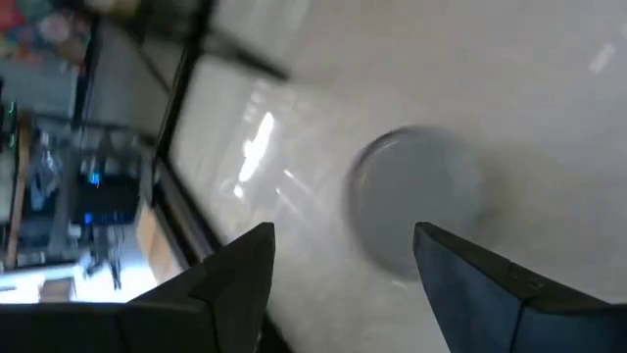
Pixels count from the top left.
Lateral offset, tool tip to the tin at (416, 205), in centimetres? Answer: right: 5.8
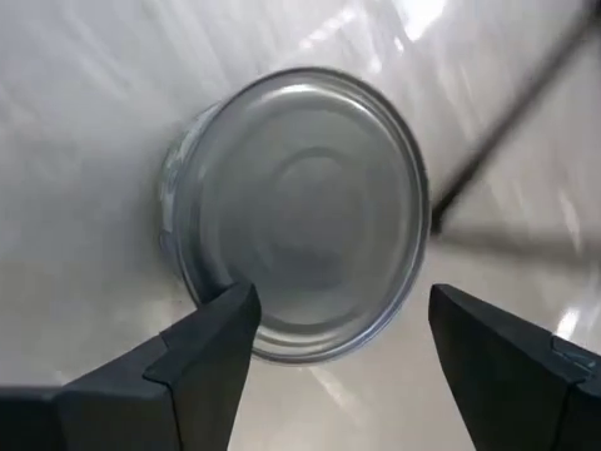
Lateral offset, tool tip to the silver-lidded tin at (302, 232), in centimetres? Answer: left: 1.1
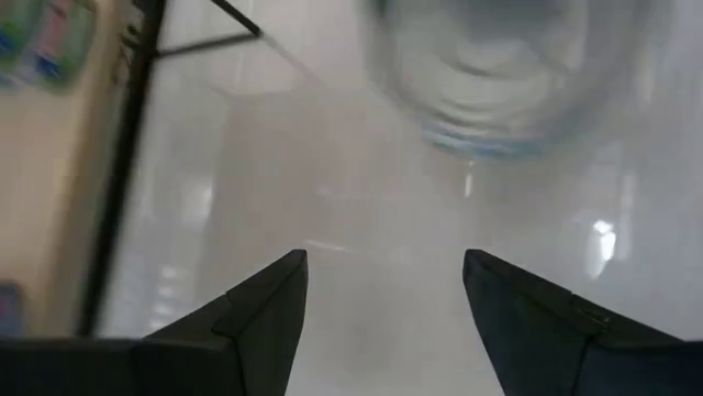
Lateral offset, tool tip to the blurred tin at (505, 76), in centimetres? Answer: right: 10.2
